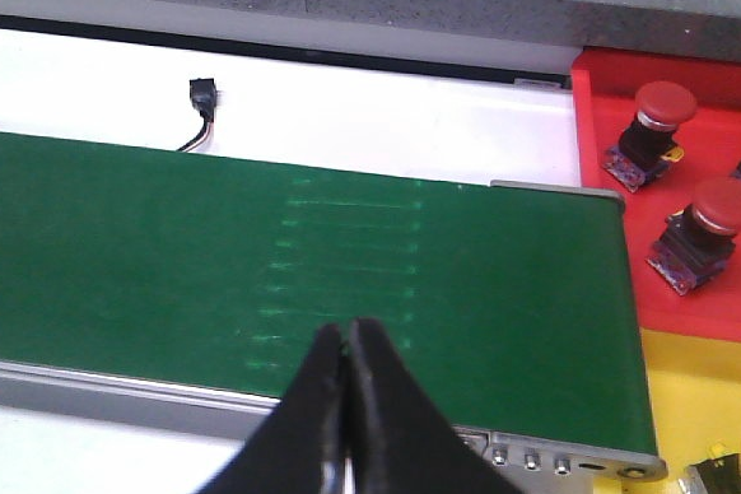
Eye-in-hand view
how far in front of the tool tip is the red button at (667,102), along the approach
30.9 cm
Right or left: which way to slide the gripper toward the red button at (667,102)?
Right
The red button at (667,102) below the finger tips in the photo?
No
